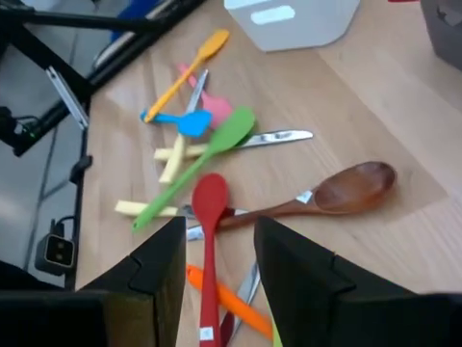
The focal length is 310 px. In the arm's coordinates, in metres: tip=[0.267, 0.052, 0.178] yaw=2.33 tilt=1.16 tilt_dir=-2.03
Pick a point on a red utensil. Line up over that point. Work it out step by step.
Red utensil: pixel (210, 196)
Where the gripper would land: (362, 327)
Gap right in the image ~ -0.107 m
Gap up in the image ~ 0.144 m
Image right, in the arm's axes = (cos(yaw), sin(yaw)) = (cos(2.33), sin(2.33)) = (-0.688, 0.725)
Image up, in the arm's axes = (-sin(yaw), cos(yaw)) = (-0.725, -0.688)
Move = gap right * image right + gap up * image up = -0.107 * (-0.688, 0.725) + 0.144 * (-0.725, -0.688) = (-0.031, -0.177) m
Goal = tip + move = (0.267, 0.052) + (-0.031, -0.177) = (0.236, -0.125) m
Distance to move = sqrt((-0.031)**2 + (-0.177)**2) = 0.180 m
Already lined up (within 0.02 m)? 0.180 >= 0.02, so no
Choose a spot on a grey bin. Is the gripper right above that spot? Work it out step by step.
Grey bin: pixel (460, 19)
Where the gripper would land: (362, 327)
Gap right in the image ~ 0.139 m
Gap up in the image ~ 0.173 m
Image right, in the arm's axes = (cos(yaw), sin(yaw)) = (cos(2.33), sin(2.33)) = (-0.688, 0.725)
Image up, in the arm's axes = (-sin(yaw), cos(yaw)) = (-0.725, -0.688)
Move = gap right * image right + gap up * image up = 0.139 * (-0.688, 0.725) + 0.173 * (-0.725, -0.688) = (-0.221, -0.018) m
Goal = tip + move = (0.267, 0.052) + (-0.221, -0.018) = (0.046, 0.034) m
Distance to move = sqrt((-0.221)**2 + (-0.018)**2) = 0.222 m
Lined up (within 0.02 m)? 0.222 >= 0.02, so no
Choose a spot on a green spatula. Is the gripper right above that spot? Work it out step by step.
Green spatula: pixel (231, 131)
Where the gripper would land: (362, 327)
Gap right in the image ~ -0.072 m
Gap up in the image ~ 0.224 m
Image right, in the arm's axes = (cos(yaw), sin(yaw)) = (cos(2.33), sin(2.33)) = (-0.688, 0.725)
Image up, in the arm's axes = (-sin(yaw), cos(yaw)) = (-0.725, -0.688)
Move = gap right * image right + gap up * image up = -0.072 * (-0.688, 0.725) + 0.224 * (-0.725, -0.688) = (-0.113, -0.206) m
Goal = tip + move = (0.267, 0.052) + (-0.113, -0.206) = (0.154, -0.154) m
Distance to move = sqrt((-0.113)**2 + (-0.206)**2) = 0.235 m
Lined up (within 0.02 m)? 0.235 >= 0.02, so no
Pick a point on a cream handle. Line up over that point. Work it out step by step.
Cream handle: pixel (131, 208)
Where the gripper would land: (362, 327)
Gap right in the image ~ -0.232 m
Gap up in the image ~ 0.174 m
Image right, in the arm's axes = (cos(yaw), sin(yaw)) = (cos(2.33), sin(2.33)) = (-0.688, 0.725)
Image up, in the arm's axes = (-sin(yaw), cos(yaw)) = (-0.725, -0.688)
Move = gap right * image right + gap up * image up = -0.232 * (-0.688, 0.725) + 0.174 * (-0.725, -0.688) = (0.033, -0.288) m
Goal = tip + move = (0.267, 0.052) + (0.033, -0.288) = (0.300, -0.236) m
Distance to move = sqrt(0.033**2 + (-0.288)**2) = 0.290 m
Already lined up (within 0.02 m)? 0.290 >= 0.02, so no
